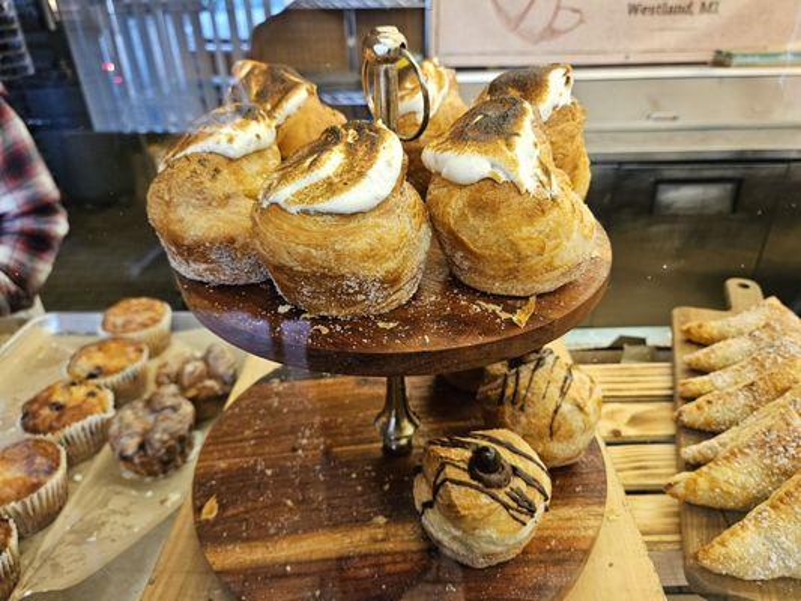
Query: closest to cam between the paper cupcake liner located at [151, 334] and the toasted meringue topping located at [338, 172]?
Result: From the camera's viewpoint, the closer of the paper cupcake liner located at [151, 334] and the toasted meringue topping located at [338, 172] is the toasted meringue topping.
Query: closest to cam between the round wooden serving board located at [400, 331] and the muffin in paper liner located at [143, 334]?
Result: From the camera's viewpoint, the closer of the round wooden serving board located at [400, 331] and the muffin in paper liner located at [143, 334] is the round wooden serving board.
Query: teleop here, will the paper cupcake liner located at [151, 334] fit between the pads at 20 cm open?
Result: Yes
